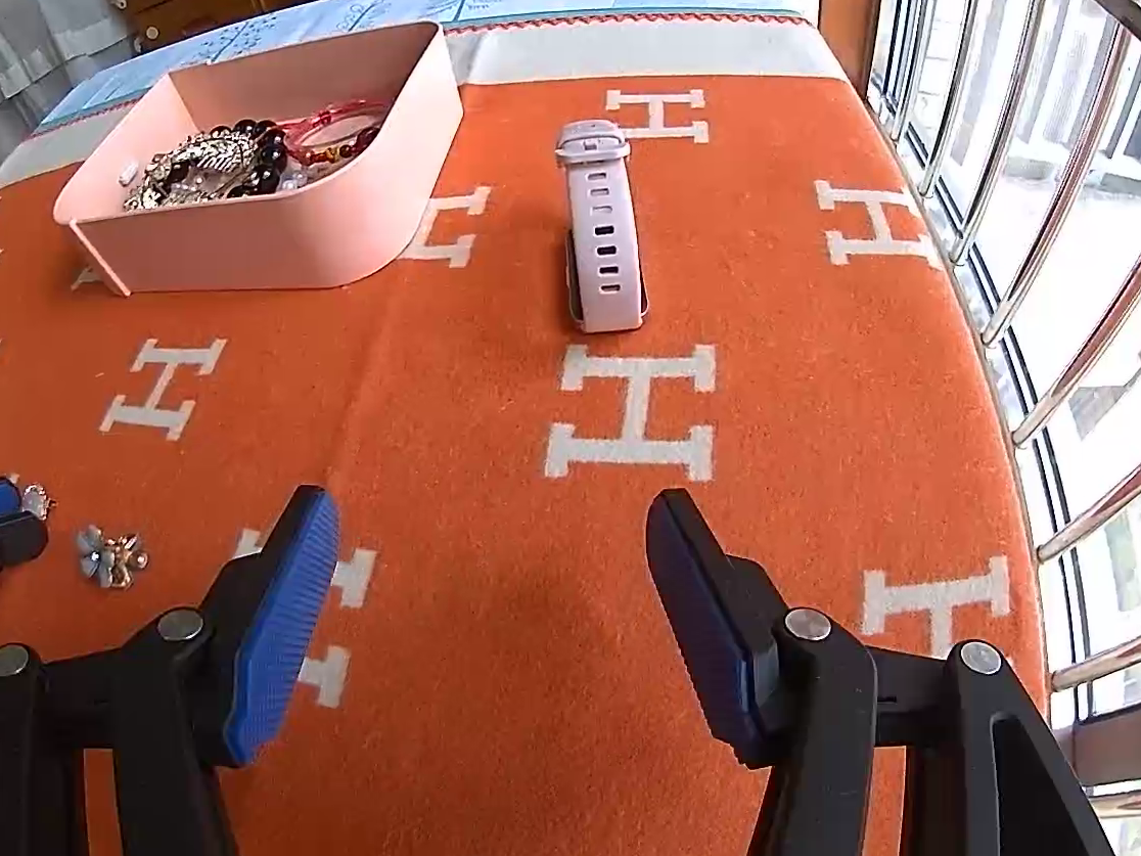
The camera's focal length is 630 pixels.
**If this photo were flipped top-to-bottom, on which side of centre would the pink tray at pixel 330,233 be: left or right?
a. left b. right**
a

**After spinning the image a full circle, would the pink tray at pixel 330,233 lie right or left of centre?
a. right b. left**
b

